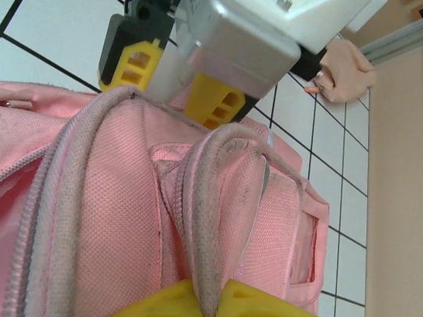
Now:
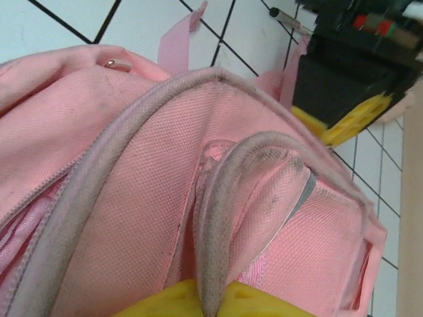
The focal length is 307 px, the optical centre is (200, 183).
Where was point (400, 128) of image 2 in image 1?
[366, 108]
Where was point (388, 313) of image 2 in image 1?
[357, 289]
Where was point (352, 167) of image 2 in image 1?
[311, 150]
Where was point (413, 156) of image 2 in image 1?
[379, 135]
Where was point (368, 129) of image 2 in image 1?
[327, 111]
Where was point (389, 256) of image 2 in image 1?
[356, 235]
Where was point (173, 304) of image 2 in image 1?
on the gripper
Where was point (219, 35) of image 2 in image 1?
hidden
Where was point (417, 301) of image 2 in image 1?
[386, 278]
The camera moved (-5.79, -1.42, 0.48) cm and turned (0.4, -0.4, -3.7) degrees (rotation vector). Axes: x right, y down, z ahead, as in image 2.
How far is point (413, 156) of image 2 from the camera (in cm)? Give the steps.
Same point in image 1: (379, 135)
Lens distortion: small
With the camera's turn undone = (379, 135) rotated by (-0.4, 0.4, 3.7) degrees = (384, 149)
Parallax in x = 384 - 413 = -29 px
Pixels from centre = 384 - 200 = 184 px
Depth = (focal length * move right - pixels from centre * move ahead) / parallax = (307 * (-5.79) - 184 * 0.48) / (-29) = (-1777.53 - 88.32) / (-29) = -1865.85 / (-29) = 64.3 cm
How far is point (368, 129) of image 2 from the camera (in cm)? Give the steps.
Same point in image 1: (327, 111)
Lens distortion: small
With the camera's turn undone = (327, 111) rotated by (-0.4, 0.4, 3.7) degrees = (334, 121)
Parallax in x = 334 - 368 = -34 px
Pixels from centre = 334 - 200 = 134 px
Depth = (focal length * move right - pixels from centre * move ahead) / parallax = (307 * (-5.79) - 134 * 0.48) / (-34) = (-1777.53 - 64.32) / (-34) = -1841.85 / (-34) = 54.2 cm
